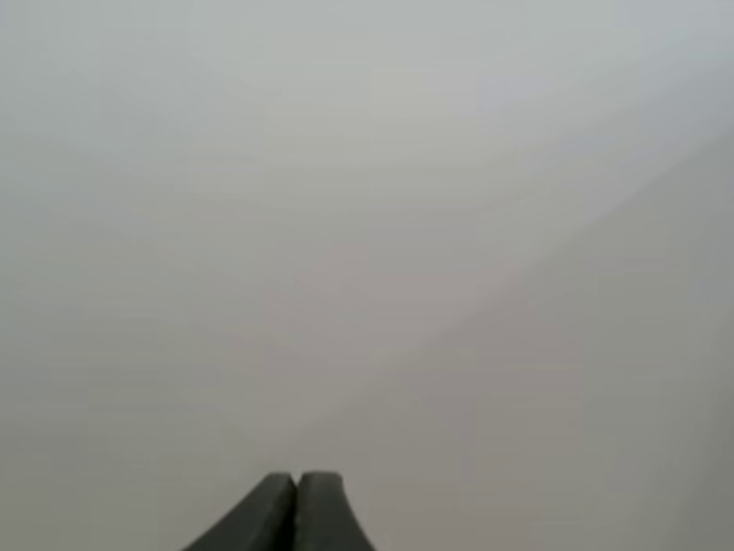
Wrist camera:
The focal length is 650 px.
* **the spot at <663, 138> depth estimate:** 45.9 centimetres
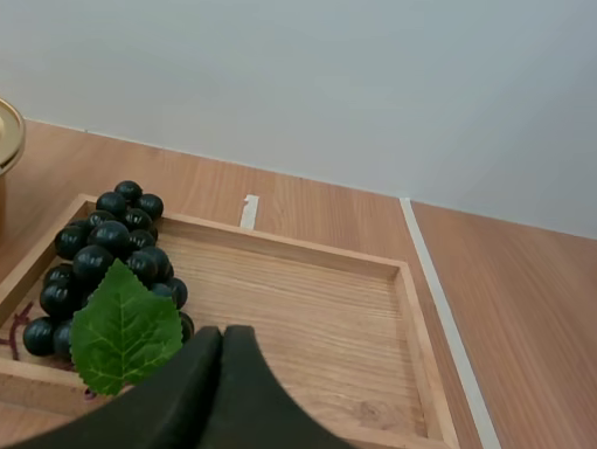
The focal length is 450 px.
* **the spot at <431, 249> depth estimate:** 43.5 centimetres
